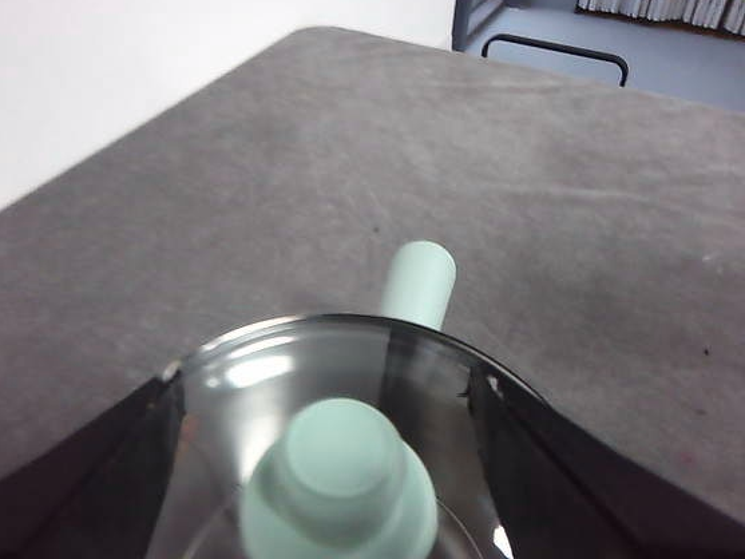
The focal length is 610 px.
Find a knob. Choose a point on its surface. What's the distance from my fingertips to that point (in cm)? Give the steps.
Where the fingertips would meet: at (331, 384), depth ≈ 12.3 cm
Knob: at (340, 475), depth ≈ 14.1 cm
Ahead = object depth - fingertip depth = 14.1 - 12.3 = 1.8 cm
Right of the fingertips ≈ 0.2 cm
Down from the fingertips ≈ 2.5 cm
Total distance = √(ahead² + right² + down²) = √(1.8² + 0.2² + 2.5²) = 3.1 cm
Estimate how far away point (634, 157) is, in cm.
57.8
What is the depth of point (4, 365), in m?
0.39
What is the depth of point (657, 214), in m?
0.51
